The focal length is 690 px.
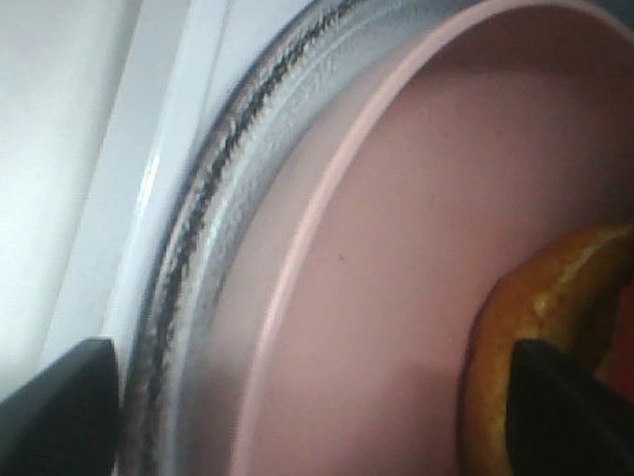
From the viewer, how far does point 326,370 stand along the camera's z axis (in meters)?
0.160

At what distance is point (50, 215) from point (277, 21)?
7.5 centimetres

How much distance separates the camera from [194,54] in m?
0.144

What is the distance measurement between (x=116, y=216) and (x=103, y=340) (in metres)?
0.037

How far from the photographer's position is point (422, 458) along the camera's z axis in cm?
18.1

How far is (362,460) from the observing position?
0.548ft

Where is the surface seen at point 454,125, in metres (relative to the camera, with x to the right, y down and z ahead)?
(0.036, -0.030, 0.181)

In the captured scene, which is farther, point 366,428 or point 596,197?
point 596,197

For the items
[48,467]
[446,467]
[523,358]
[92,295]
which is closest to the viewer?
[48,467]

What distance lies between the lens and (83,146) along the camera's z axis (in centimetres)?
17.8

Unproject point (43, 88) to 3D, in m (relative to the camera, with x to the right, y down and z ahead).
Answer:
(-0.068, -0.037, 0.171)

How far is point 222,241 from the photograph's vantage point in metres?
0.136

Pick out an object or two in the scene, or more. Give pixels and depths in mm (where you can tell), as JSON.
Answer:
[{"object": "pink plate", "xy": [427, 290], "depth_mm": 181}, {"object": "burger", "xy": [626, 372]}, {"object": "glass turntable", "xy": [198, 235]}]

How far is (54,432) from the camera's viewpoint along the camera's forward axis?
0.090 meters

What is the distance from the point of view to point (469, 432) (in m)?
0.182

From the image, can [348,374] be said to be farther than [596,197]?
No

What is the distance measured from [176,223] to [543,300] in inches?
3.80

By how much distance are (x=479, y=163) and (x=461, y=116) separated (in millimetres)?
17
